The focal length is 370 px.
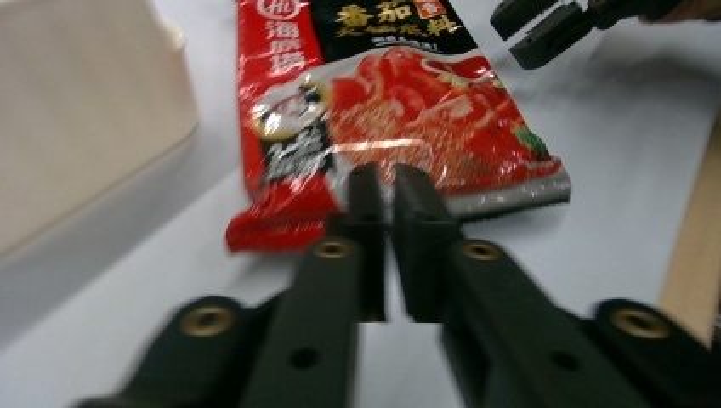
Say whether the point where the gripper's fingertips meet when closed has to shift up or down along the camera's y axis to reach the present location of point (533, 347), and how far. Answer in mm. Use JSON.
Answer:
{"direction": "down", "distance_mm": 19}

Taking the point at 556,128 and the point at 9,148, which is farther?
the point at 556,128

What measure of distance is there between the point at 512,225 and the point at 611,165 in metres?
0.086

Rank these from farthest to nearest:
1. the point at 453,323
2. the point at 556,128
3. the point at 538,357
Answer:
the point at 556,128 → the point at 453,323 → the point at 538,357

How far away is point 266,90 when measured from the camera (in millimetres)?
187

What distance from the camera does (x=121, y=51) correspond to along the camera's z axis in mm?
140

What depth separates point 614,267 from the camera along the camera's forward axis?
17.8 cm

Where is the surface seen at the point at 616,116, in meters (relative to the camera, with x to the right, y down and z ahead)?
(0.172, -0.059, 0.247)

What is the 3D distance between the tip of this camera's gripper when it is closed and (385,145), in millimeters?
60

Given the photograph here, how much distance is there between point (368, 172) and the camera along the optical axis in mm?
111

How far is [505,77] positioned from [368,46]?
112 millimetres

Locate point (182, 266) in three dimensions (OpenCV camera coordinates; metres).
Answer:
(-0.078, 0.027, 0.161)

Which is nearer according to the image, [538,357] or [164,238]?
[538,357]

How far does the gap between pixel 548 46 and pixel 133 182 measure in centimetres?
24.4

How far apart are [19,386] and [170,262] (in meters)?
0.063

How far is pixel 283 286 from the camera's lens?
159 mm

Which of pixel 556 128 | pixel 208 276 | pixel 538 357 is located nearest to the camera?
pixel 538 357

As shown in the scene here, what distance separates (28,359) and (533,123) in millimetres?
277

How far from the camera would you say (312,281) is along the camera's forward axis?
0.068 metres

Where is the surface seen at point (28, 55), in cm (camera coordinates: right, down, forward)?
(-10.7, -4.8, 11.8)

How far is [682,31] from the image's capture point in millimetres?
323

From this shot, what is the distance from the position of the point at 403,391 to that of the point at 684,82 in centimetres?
31.3

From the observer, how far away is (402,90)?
18.3cm

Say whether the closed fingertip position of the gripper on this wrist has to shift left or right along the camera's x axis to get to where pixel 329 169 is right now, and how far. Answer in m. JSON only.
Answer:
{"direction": "left", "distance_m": 0.023}

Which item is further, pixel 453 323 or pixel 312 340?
pixel 453 323

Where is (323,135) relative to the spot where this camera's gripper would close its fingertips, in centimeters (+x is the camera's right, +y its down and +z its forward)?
(-2.6, -3.3, 5.5)

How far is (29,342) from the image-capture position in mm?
139
